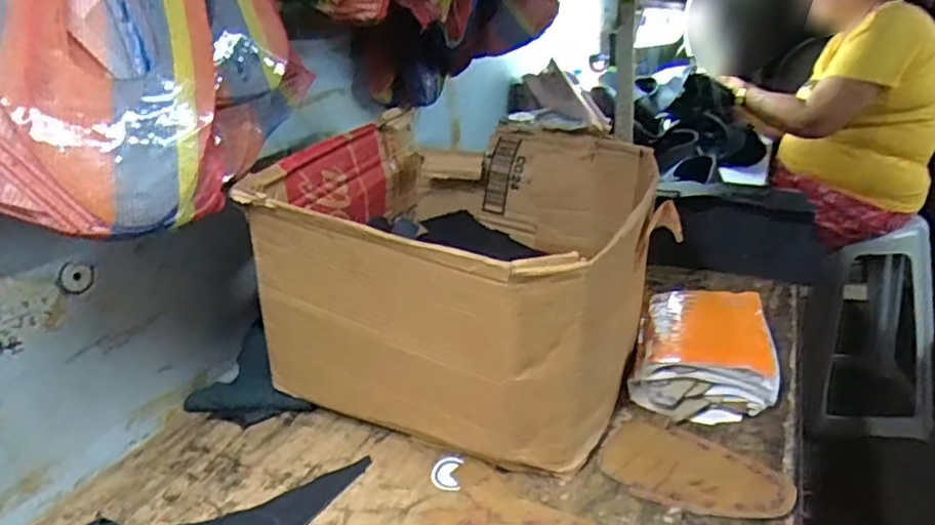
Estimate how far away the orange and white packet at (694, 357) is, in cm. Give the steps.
Opposite edges: (626, 382), (780, 381)
Real span ≈ 17.5 cm
Span in the image = √((780 − 626)² + (382 − 381)²) = 154 px
Focal length ≈ 640 px
Depth = focal length × real span ÷ span in the image = 640 × 17.5 ÷ 154 = 72.7 cm
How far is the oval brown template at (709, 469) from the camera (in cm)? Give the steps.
Opposite edges: (603, 444), (796, 502)
Real span ≈ 18.4 cm
Span in the image = √((796 − 603)² + (502 − 444)²) = 202 px
Depth = focal length × real span ÷ span in the image = 640 × 18.4 ÷ 202 = 58.3 cm
